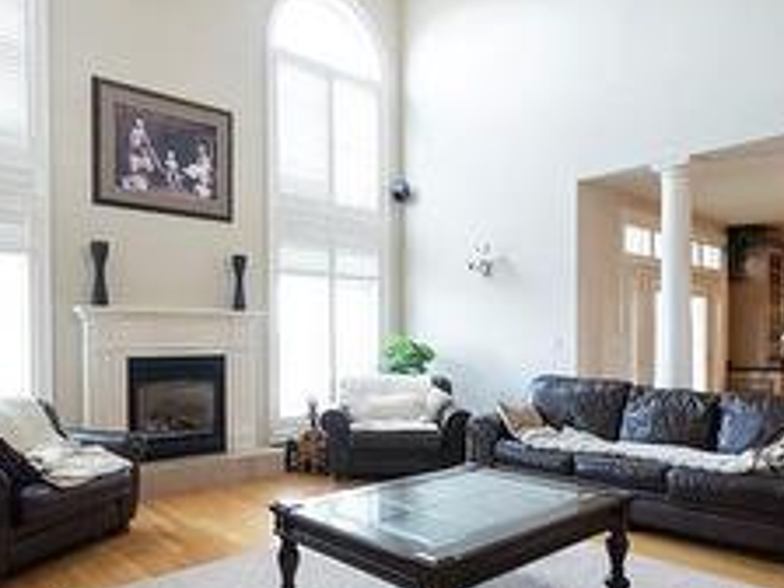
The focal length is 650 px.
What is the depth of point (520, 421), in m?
4.631
